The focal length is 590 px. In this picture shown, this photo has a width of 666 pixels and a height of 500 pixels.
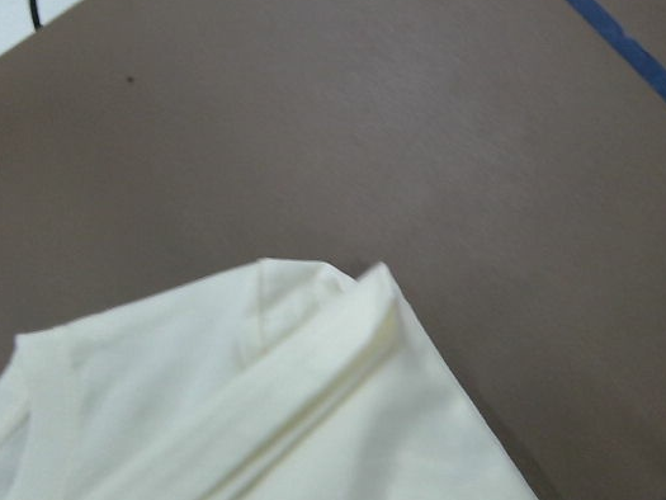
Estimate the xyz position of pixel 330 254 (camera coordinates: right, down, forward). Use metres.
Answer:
(-0.001, 0.002, 0.275)

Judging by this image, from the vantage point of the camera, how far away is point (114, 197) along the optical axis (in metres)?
0.319

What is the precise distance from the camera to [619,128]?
25.4 centimetres

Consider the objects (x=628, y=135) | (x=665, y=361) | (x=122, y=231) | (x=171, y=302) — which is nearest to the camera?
(x=665, y=361)

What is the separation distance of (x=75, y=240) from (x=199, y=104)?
0.098m

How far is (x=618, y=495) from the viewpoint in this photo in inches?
8.46

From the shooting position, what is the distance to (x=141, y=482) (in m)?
0.266

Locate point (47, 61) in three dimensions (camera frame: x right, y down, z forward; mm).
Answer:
(-174, -115, 364)

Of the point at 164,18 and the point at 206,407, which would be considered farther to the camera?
the point at 164,18

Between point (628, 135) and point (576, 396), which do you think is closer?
point (576, 396)

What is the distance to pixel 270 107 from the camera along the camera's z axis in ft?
1.013

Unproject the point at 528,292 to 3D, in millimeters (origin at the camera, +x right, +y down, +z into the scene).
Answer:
(83, 18, 245)

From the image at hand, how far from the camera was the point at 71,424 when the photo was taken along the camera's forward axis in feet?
0.931

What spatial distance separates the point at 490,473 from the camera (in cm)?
22.9

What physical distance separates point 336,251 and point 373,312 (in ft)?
0.117

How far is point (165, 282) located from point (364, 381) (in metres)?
0.113

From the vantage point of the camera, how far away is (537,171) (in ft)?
0.850

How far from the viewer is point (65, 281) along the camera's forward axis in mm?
312

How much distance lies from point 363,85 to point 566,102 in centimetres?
9.9

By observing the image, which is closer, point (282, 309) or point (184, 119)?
point (282, 309)

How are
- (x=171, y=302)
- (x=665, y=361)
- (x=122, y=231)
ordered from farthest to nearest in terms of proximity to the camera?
(x=122, y=231)
(x=171, y=302)
(x=665, y=361)

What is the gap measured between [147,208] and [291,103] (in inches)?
3.66

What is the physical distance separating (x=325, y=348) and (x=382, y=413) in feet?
0.122
